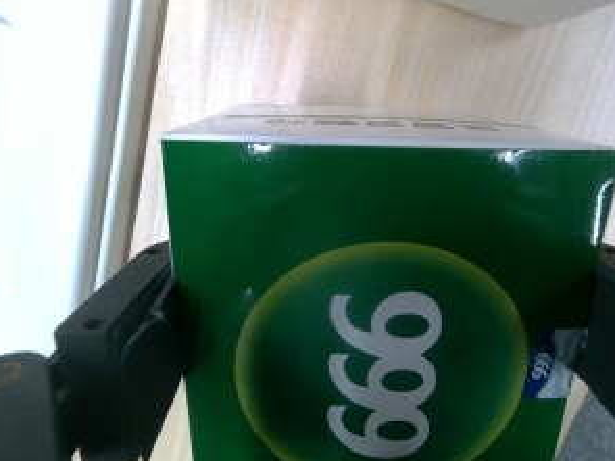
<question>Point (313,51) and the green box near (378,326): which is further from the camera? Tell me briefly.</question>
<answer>Point (313,51) is the more distant one.</answer>
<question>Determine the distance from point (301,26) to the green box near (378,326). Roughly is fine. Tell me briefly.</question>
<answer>About 15 centimetres.</answer>
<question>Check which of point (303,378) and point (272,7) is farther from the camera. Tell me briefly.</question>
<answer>Point (272,7) lies farther out.</answer>
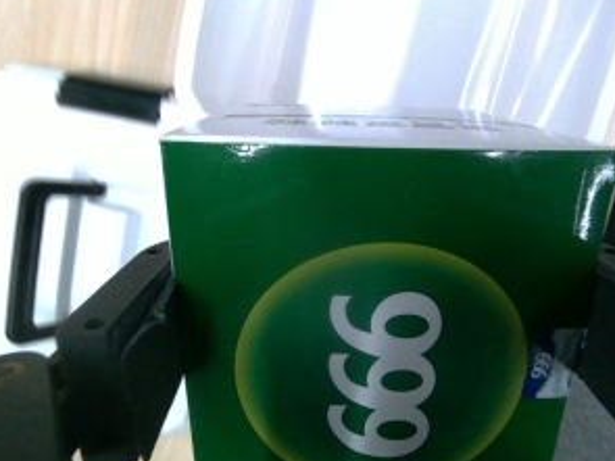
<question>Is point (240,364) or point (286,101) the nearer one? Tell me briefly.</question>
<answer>point (240,364)</answer>
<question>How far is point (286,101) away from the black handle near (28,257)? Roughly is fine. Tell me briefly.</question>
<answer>~19 centimetres</answer>
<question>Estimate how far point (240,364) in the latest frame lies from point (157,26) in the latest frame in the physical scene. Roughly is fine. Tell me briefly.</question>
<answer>Straight line: 29 centimetres.</answer>
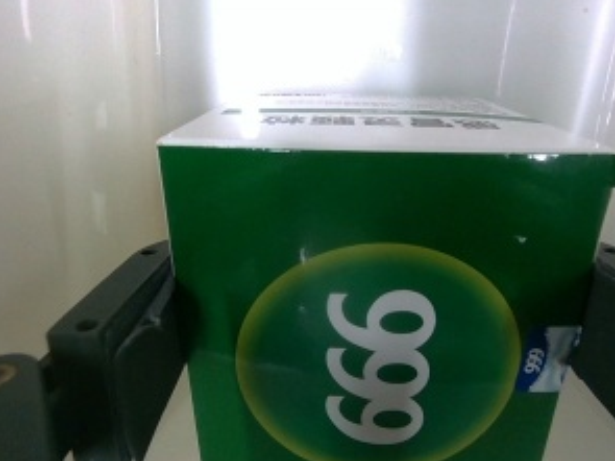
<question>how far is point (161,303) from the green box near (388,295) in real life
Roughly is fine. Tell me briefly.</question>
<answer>Close to 4 centimetres.</answer>
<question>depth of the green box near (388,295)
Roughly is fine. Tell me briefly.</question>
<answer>I'd say 8 centimetres.</answer>
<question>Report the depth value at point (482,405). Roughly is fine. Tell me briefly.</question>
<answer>Maybe 8 centimetres.</answer>
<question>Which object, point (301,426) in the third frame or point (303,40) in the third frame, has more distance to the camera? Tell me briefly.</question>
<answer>The farther one is point (303,40) in the third frame.</answer>
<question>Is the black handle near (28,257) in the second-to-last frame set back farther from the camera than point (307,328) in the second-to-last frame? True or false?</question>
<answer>True</answer>
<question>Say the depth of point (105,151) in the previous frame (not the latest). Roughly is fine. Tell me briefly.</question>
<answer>I'd estimate 30 centimetres.</answer>
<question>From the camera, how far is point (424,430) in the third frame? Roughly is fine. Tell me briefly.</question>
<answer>About 8 centimetres.</answer>
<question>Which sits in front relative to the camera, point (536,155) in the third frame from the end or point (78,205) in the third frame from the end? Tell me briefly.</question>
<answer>Point (536,155) in the third frame from the end is nearer.</answer>
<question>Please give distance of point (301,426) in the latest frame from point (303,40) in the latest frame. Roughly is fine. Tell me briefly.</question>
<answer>Around 11 centimetres, point to point.</answer>
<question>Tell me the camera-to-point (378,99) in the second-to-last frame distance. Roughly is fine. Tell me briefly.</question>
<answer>The depth is 30 centimetres.</answer>
